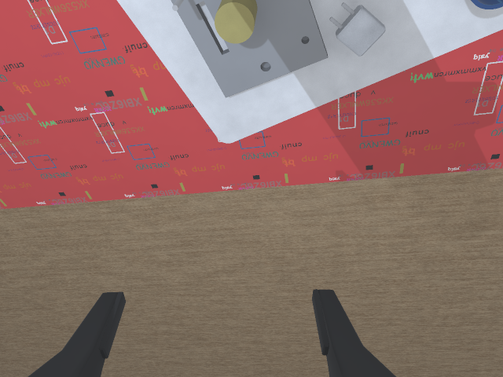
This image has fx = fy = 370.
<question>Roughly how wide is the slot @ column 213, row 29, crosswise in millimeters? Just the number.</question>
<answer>11</answer>
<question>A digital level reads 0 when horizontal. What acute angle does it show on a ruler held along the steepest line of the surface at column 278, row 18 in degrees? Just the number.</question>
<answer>0</answer>
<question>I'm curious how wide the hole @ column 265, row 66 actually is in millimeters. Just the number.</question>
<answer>13</answer>
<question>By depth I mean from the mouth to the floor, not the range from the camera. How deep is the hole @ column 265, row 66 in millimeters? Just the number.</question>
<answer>11</answer>
